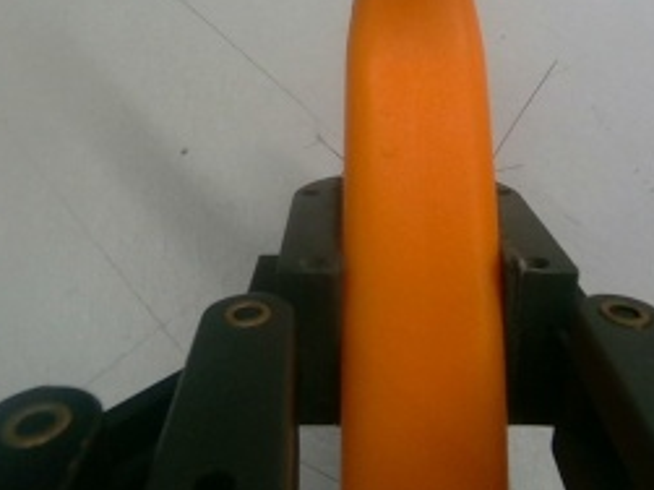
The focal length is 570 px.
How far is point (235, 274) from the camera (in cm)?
19.0
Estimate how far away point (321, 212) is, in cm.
9.6
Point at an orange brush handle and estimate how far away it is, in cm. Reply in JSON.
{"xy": [423, 420], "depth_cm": 7.4}
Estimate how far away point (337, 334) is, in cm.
8.0
